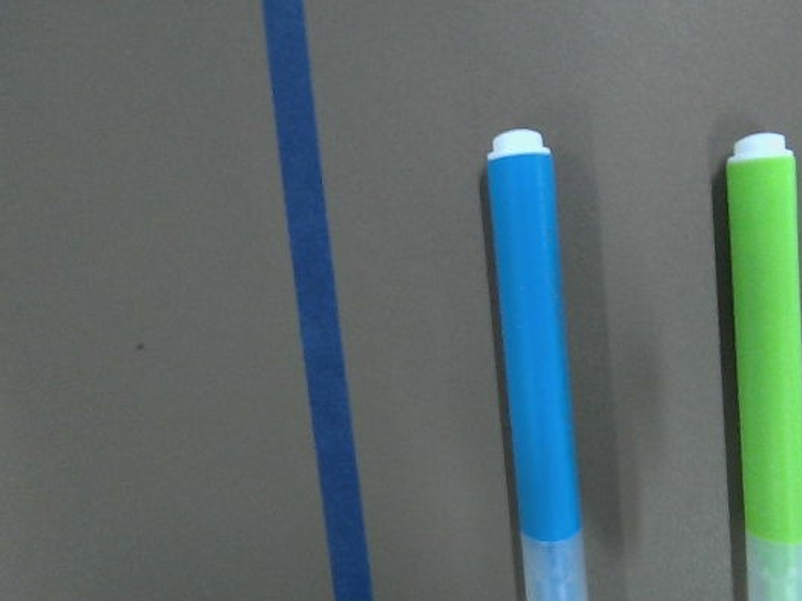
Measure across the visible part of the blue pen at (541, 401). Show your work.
Actual size ~ 1.4 cm
Endpoints: (509, 404), (569, 400)
Size in the image = sqrt((569 - 509)**2 + (404 - 400)**2) = 60 px
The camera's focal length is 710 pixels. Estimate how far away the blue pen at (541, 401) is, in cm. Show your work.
Depth = focal length * actual size / size in the image = 710 * 1.4 / 60 = 16.6 cm
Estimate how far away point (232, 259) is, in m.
0.176
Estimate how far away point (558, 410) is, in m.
0.167
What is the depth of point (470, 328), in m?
0.178
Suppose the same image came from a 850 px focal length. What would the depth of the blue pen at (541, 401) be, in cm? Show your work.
Depth = focal length * actual size / size in the image = 850 * 1.4 / 60 = 19.8 cm
